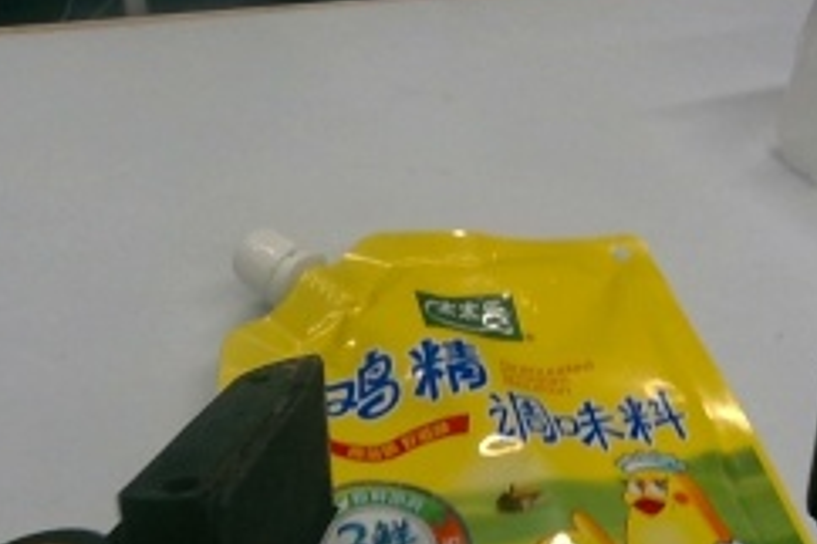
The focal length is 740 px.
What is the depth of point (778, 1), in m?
0.54
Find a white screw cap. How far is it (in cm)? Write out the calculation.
Pixel: (268, 261)
Endpoints: (248, 285), (293, 240)
Apparent size = sqrt((293 - 248)^2 + (285 - 240)^2) = 64 px
Physical size: about 2.1 cm
Distance = focal length * physical size / apparent size = 740 * 2.1 / 64 = 24.3 cm
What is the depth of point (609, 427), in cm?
20.7
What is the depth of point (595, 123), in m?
0.37
